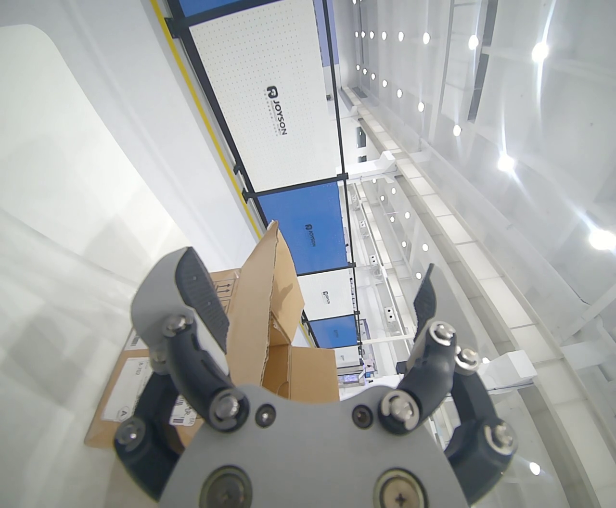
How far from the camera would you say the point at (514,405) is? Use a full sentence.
Looking through the camera, the point at (514,405) is about 4.58m away.
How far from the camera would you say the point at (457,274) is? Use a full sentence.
Looking through the camera, the point at (457,274) is about 5.70m away.
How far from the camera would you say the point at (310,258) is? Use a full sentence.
Looking through the camera, the point at (310,258) is about 3.42m away.
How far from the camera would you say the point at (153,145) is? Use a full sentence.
Looking through the camera, the point at (153,145) is about 1.30m away.
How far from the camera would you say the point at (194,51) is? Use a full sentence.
Looking through the camera, the point at (194,51) is about 1.71m away.
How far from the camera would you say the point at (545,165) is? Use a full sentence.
Looking through the camera, the point at (545,165) is about 3.45m away.
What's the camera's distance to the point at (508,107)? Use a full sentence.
As far as I can tell, the point at (508,107) is 3.82m from the camera.
